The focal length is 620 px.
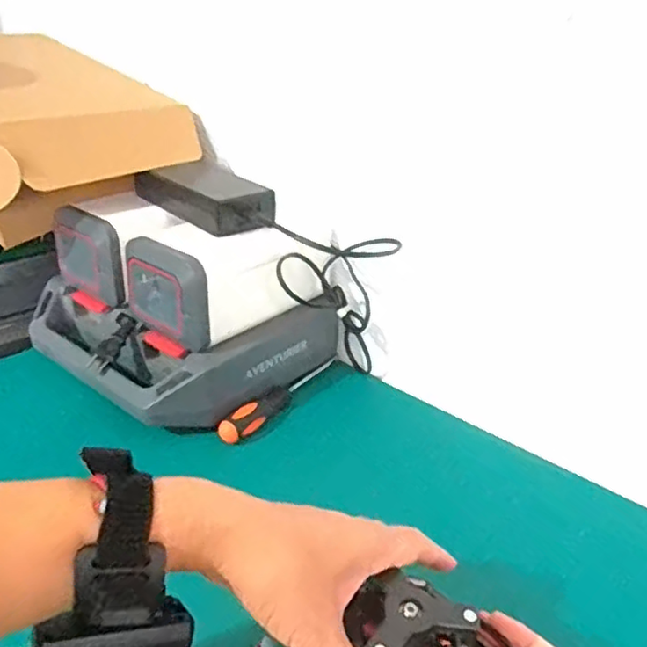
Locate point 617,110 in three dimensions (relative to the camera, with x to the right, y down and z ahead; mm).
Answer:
(614, -445, 1293)

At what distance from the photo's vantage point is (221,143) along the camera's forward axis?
53.69 inches

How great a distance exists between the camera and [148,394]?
57.4 cm

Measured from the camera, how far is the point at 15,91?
0.699 metres

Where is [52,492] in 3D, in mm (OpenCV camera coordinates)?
(-113, 70, 257)

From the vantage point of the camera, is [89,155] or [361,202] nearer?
[89,155]

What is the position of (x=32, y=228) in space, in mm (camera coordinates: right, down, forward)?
(-311, -102, 661)

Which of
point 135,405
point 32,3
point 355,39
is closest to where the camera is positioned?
point 135,405

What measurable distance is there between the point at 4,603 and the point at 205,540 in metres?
0.081

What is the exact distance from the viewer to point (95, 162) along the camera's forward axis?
0.631 m

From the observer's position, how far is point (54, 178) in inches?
23.95

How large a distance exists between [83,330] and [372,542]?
0.496m

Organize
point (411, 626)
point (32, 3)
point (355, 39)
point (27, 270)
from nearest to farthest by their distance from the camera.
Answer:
1. point (411, 626)
2. point (27, 270)
3. point (32, 3)
4. point (355, 39)

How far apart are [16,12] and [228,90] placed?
462 mm

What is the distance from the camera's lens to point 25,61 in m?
0.759

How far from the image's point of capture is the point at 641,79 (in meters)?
1.264

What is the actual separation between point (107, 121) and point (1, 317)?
0.969 feet

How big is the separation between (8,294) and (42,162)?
0.758ft

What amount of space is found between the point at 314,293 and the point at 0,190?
325mm

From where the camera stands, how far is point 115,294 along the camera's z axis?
64.6cm

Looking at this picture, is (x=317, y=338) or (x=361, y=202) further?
(x=361, y=202)

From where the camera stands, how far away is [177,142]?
0.686 meters
